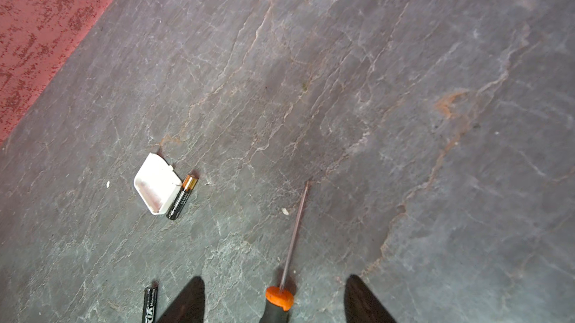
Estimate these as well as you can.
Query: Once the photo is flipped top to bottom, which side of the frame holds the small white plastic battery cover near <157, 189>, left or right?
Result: Left.
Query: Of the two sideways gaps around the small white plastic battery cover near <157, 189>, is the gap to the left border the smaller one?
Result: Yes.
